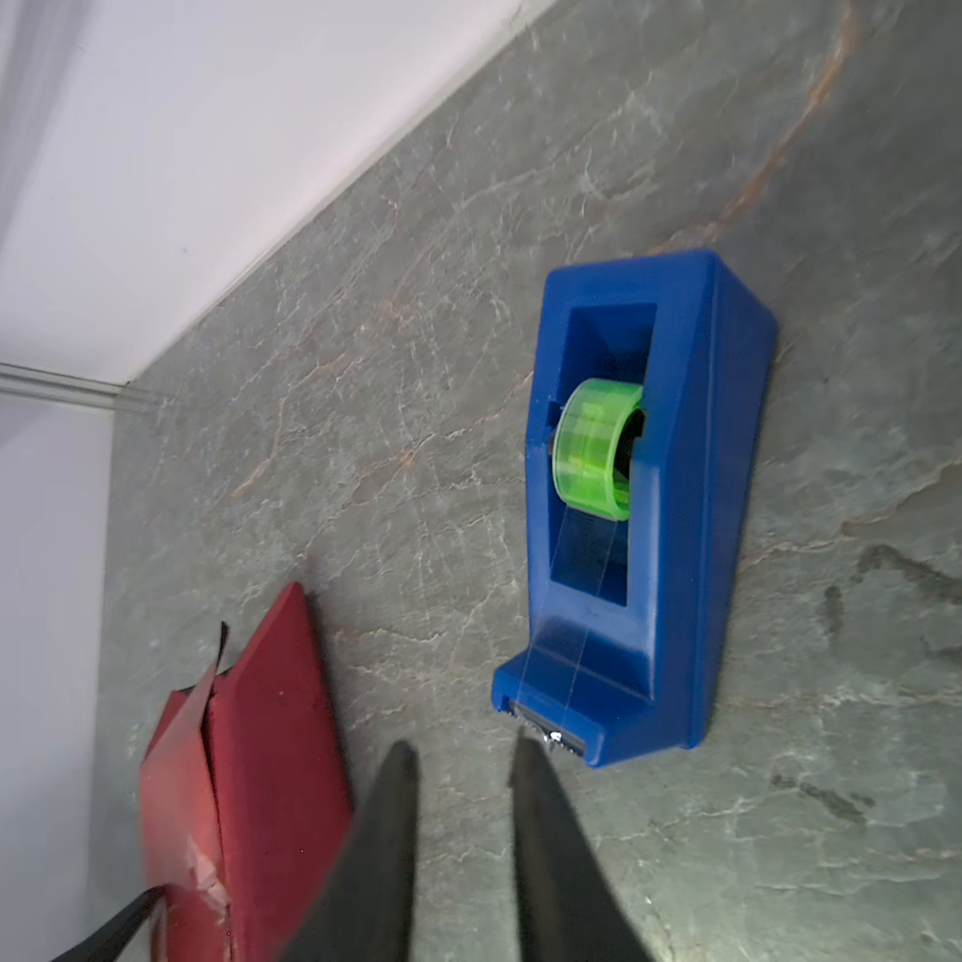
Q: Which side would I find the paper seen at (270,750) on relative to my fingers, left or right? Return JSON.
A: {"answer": "left"}
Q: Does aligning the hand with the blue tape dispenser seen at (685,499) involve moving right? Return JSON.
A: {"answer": true}
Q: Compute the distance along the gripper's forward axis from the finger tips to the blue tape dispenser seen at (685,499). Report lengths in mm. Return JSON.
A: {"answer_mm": 78}
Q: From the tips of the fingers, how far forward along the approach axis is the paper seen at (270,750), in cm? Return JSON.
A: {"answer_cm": 14.7}
